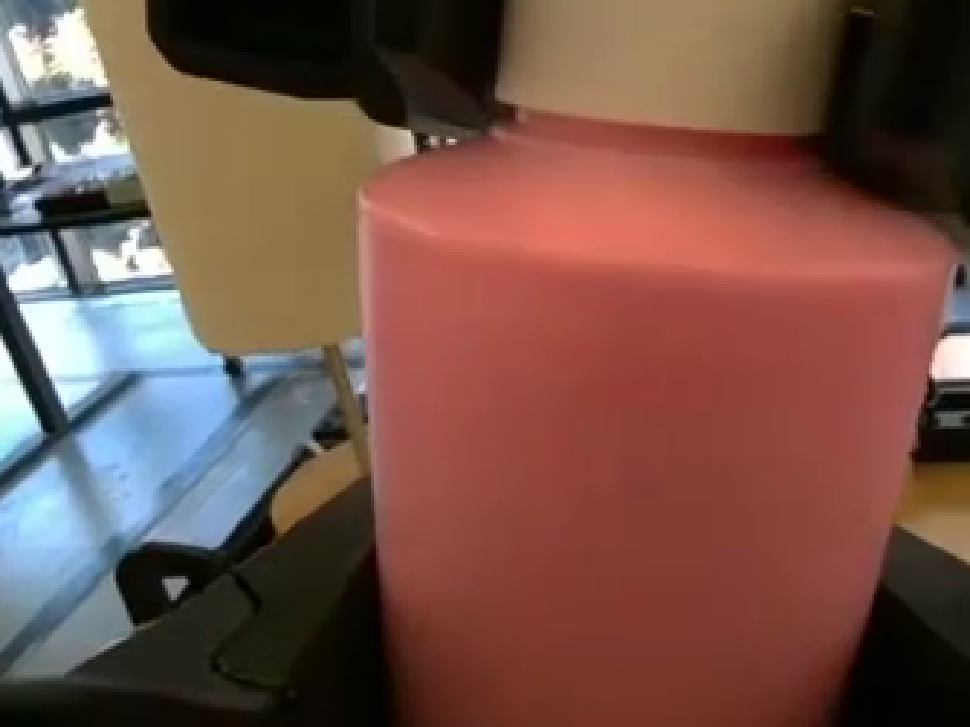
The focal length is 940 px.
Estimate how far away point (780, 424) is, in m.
0.062
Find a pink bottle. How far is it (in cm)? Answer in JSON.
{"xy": [658, 308], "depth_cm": 5.9}
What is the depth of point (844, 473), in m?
0.065
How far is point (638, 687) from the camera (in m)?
0.069
